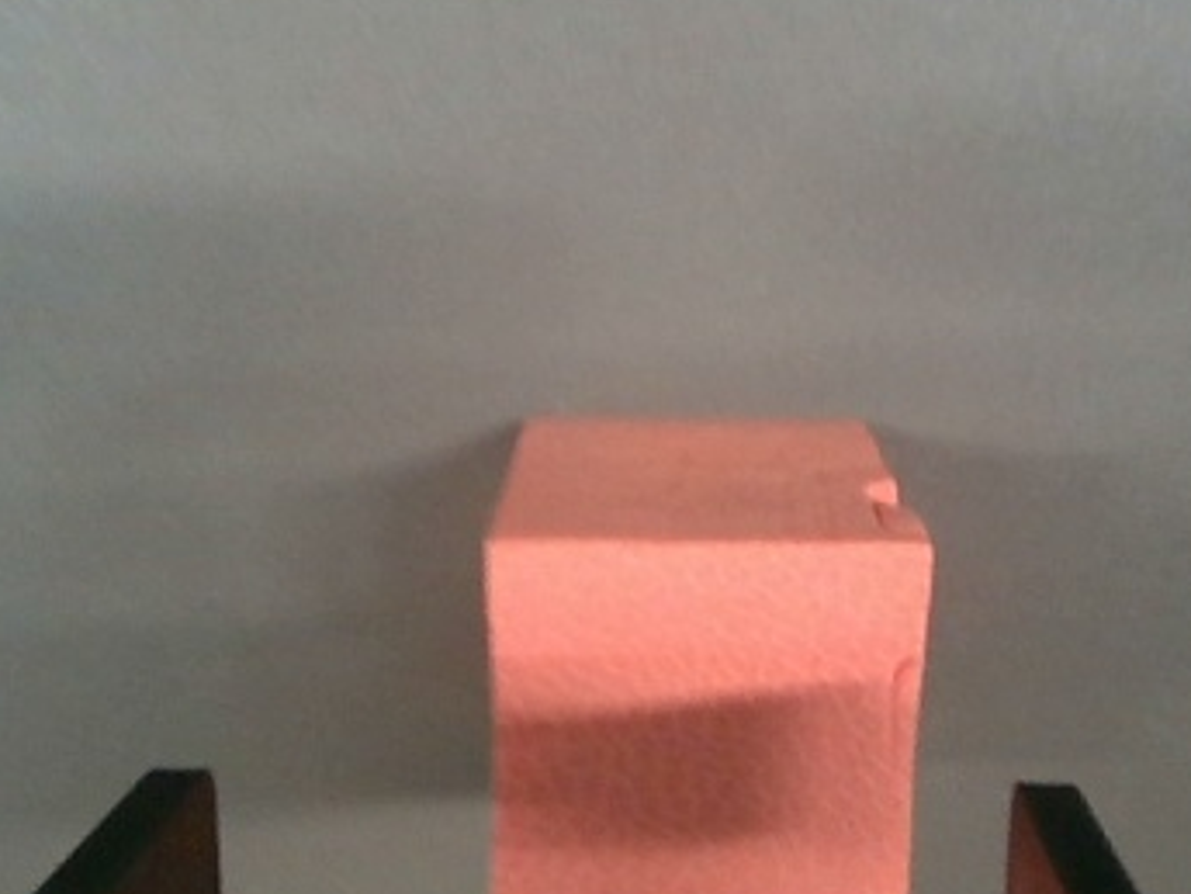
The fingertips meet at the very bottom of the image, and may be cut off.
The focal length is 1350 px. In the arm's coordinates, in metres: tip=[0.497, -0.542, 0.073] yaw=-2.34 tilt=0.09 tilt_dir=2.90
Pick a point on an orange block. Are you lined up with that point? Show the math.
Orange block: at (711, 684)
Going straight down, the gripper lands at: (617, 801)
Offset right in the image ≈ 0.012 m
Offset up in the image ≈ 0.016 m
Image right, in the arm's axes = (cos(yaw), sin(yaw)) = (cos(-2.34), sin(-2.34)) = (-0.696, -0.718)
Image up, in the arm's axes = (-sin(yaw), cos(yaw)) = (0.718, -0.696)
Move = offset right × image right + offset up × image up = 0.012 × (-0.696, -0.718) + 0.016 × (0.718, -0.696) = (0.003, -0.020) m
Target = tip + move = (0.497, -0.542) + (0.003, -0.020) = (0.500, -0.562) m
Distance to move = √(0.003² + (-0.020)²) = 0.02022 m
Lined up (within 0.02 m)? 0.02022 ≥ 0.02, so no
